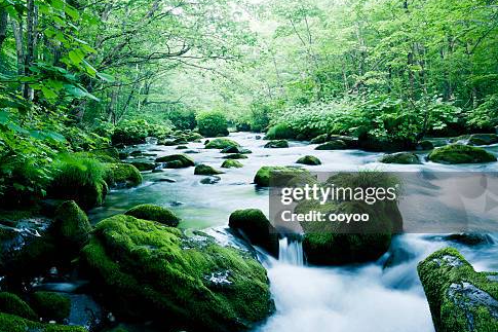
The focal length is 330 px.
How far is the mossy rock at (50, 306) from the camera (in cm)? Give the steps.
Edges: (29, 304), (71, 304)
Physical size ≈ 39.4 cm
Size in pixels = 71 − 29 = 42 px
Depth = focal length × physical size ÷ size in pixels = 330 × 39.4 ÷ 42 = 309.6 cm
